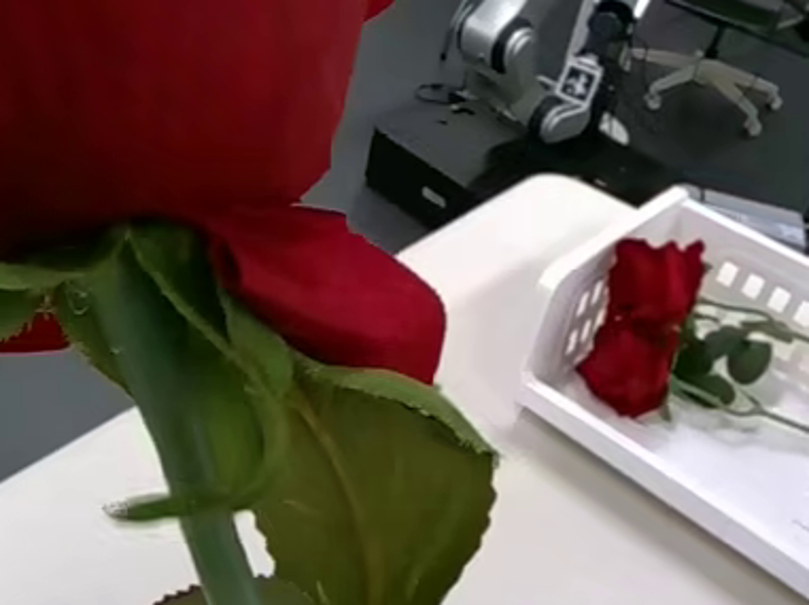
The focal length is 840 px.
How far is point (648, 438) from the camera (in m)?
0.671
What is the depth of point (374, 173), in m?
2.434
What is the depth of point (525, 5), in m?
1.963
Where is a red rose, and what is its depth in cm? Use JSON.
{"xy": [625, 368], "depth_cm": 67.7}
